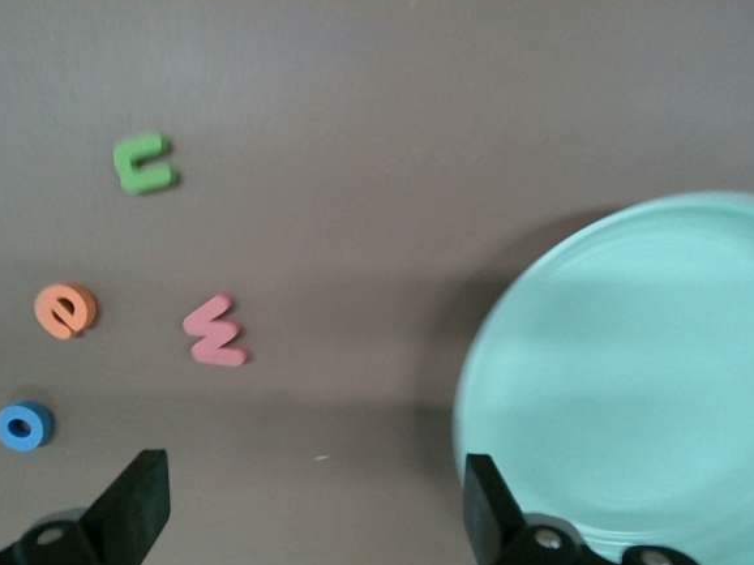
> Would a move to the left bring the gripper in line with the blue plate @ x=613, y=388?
No.
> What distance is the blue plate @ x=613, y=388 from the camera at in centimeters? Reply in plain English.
Relative to the camera, the blue plate @ x=613, y=388 sits at a depth of 24.7cm.
